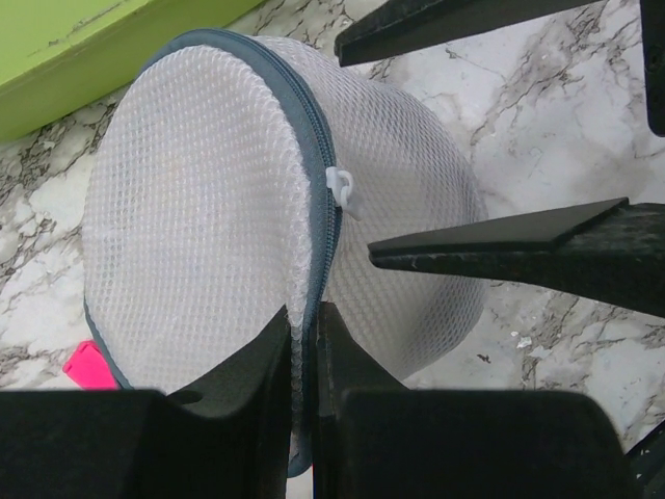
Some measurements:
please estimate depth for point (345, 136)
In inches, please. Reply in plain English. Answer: From the viewpoint of this photo, point (345, 136) is 6.3 inches away.
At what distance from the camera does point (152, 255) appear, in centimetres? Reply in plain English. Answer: In this image, the depth of point (152, 255) is roughly 18.3 centimetres.
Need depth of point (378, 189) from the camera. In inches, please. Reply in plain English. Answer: Relative to the camera, point (378, 189) sits at a depth of 6.5 inches.
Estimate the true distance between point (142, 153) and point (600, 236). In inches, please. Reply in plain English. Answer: From point (142, 153) to point (600, 236) it is 6.5 inches.
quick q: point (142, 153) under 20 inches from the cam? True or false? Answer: True.
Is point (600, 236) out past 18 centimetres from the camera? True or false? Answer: False.
